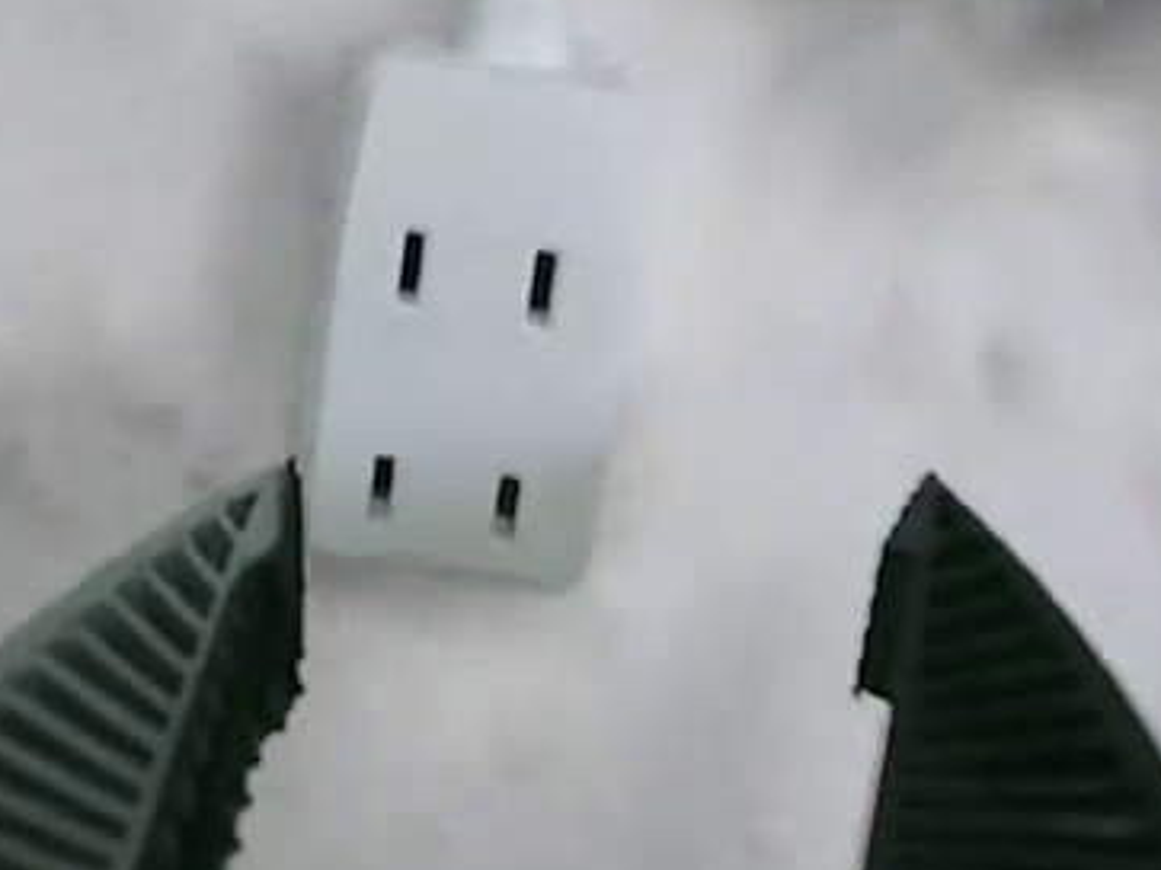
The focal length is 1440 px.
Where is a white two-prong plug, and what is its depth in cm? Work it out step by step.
Location: (484, 289)
Edge pixels: (337, 255), (632, 297)
Span in the image = √((632 − 337)² + (297 − 255)²) = 298 px
Actual span ≈ 2.9 cm
Distance from the camera = focal length × actual span / span in the image = 1440 × 2.9 / 298 = 14.0 cm
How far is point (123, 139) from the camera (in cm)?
15.4
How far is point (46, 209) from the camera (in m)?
0.16
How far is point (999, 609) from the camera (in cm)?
10.5
